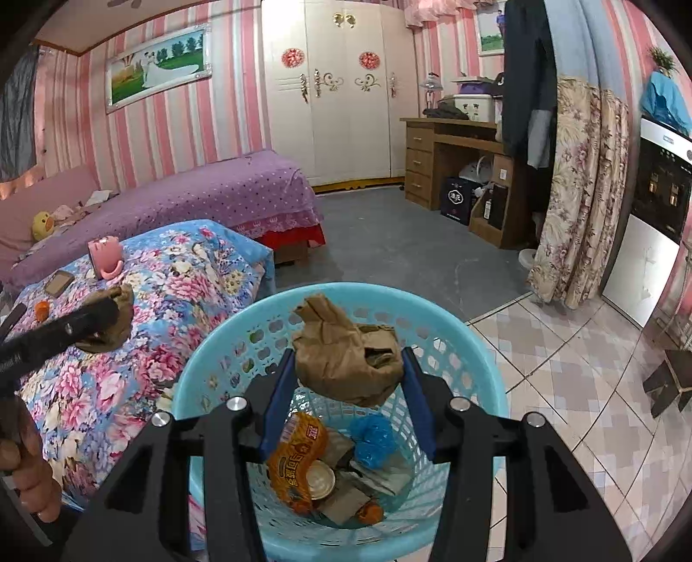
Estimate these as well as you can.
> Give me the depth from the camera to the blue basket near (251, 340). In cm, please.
Looks like 25.0 centimetres.
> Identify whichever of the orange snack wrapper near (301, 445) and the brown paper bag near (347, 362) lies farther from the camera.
Looks like the orange snack wrapper.
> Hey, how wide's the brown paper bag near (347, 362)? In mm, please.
About 32 millimetres.
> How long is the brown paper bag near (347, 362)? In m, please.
That's around 0.045 metres.
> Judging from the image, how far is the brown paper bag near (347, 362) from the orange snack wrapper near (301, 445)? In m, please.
About 0.269 metres, straight-line.
